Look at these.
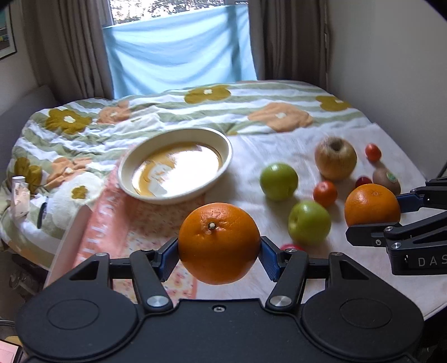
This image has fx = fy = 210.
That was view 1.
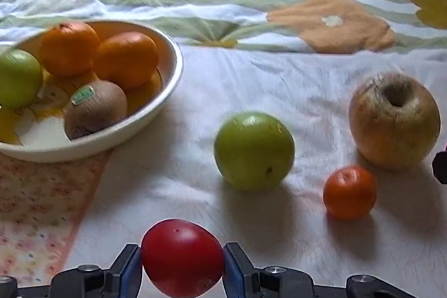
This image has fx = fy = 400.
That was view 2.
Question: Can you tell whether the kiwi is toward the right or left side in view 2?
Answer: left

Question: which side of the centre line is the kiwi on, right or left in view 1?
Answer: right

